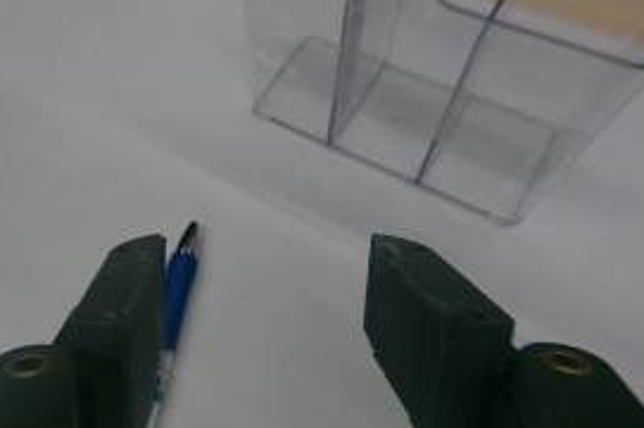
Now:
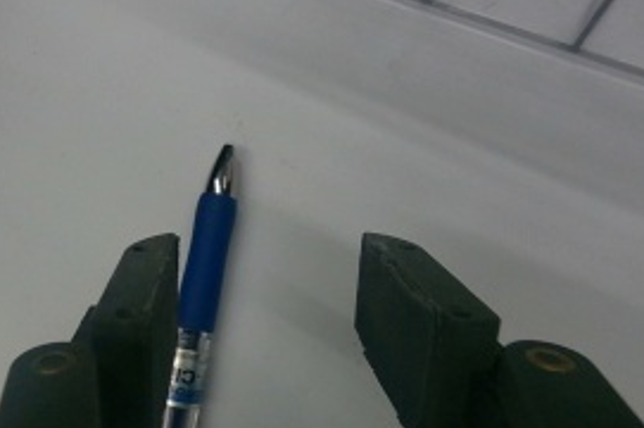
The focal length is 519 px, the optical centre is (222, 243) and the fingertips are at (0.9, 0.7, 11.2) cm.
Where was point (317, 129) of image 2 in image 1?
[256, 218]
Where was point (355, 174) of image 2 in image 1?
[282, 250]
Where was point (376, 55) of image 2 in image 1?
[297, 174]
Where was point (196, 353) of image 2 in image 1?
[162, 362]
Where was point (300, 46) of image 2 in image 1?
[246, 163]
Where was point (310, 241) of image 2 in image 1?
[249, 294]
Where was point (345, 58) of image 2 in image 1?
[276, 174]
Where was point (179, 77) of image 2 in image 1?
[159, 172]
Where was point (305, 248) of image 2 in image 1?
[245, 298]
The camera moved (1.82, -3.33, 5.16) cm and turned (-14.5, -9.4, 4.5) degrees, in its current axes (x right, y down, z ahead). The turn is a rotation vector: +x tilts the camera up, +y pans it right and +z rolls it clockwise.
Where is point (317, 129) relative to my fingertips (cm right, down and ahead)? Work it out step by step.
Same point in image 1: (256, 218)
Lens distortion: small
Without the rotation = (256, 218) rotated by (14.5, 9.4, -4.5) degrees = (340, 73)
Disparity in y = 73 - 129 = -56 px
Pixels from centre = 73 - 243 = -170 px
Depth = (focal length · move down - pixels from centre · move ahead) / disparity = (519 · (-3.33) - (-170) · 5.16) / (-56) = (-1728.27 - (-877.2)) / (-56) = -851.07 / (-56) = 15.2 cm
Right of the camera = (x - centre x) · depth / focal length = (317 - 222) · 15.2 / 519 = 2.8 cm
Down from the camera = (y - centre y) · depth / focal length = (129 - 243) · 15.2 / 519 = -3.3 cm
Offset = (right, down, depth) - fingertips = (2.8, -3.3, 15.2) - (0.9, 0.7, 11.2) = (1.9, -4.0, 4.0) cm
Between the fingers? no
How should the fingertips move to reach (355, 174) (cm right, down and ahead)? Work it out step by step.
Same point in image 1: (282, 250)
Lens distortion: small
Without the rotation = (282, 250) rotated by (14.5, 9.4, -4.5) degrees = (369, 105)
Disparity in y = 105 - 174 = -69 px
Pixels from centre = 105 - 243 = -138 px
Depth = (focal length · move down - pixels from centre · move ahead) / disparity = (519 · (-3.33) - (-138) · 5.16) / (-69) = (-1728.27 - (-712.08)) / (-69) = -1016.19 / (-69) = 14.7 cm
Right of the camera = (x - centre x) · depth / focal length = (355 - 222) · 14.7 / 519 = 3.8 cm
Down from the camera = (y - centre y) · depth / focal length = (174 - 243) · 14.7 / 519 = -2.0 cm
Offset = (right, down, depth) - fingertips = (3.8, -2.0, 14.7) - (0.9, 0.7, 11.2) = (2.9, -2.7, 3.5) cm
Between the fingers? no
